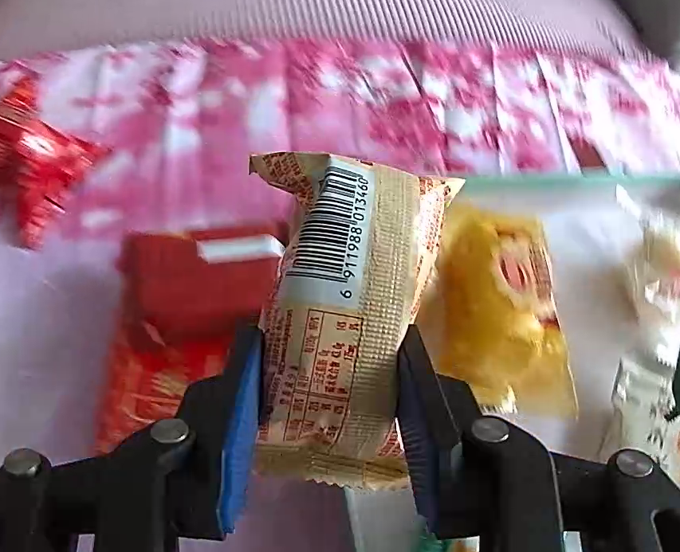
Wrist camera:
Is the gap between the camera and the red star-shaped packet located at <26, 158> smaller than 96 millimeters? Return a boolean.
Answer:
false
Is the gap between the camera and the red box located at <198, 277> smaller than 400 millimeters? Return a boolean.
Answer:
true
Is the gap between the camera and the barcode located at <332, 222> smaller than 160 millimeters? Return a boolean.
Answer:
true
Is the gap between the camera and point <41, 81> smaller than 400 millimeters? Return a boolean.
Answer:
true
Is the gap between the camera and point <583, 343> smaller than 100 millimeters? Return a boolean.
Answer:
false
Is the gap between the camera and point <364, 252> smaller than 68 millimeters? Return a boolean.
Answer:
false
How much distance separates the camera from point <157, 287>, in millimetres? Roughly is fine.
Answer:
177 millimeters
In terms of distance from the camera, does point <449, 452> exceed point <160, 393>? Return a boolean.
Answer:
false
